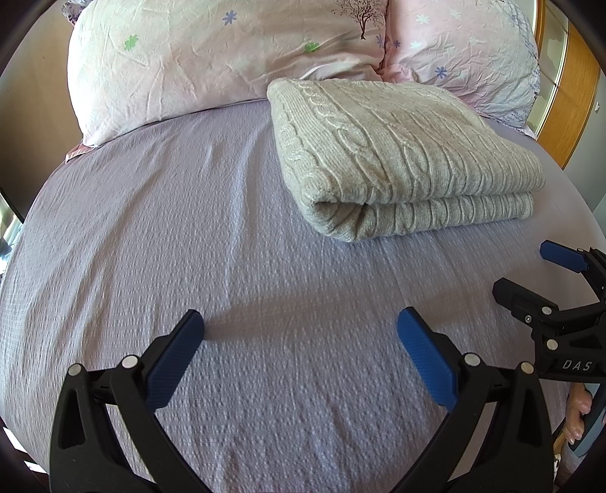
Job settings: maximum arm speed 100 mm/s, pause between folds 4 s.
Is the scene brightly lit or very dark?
Brightly lit
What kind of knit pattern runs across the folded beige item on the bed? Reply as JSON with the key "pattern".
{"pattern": "cable knit"}
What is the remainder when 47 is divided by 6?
The remainder is 5.
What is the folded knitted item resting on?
It is resting on the bed, on top of the sheet.
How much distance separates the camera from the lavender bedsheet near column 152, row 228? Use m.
The depth is 0.143 metres.
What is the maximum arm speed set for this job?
100 mm/s
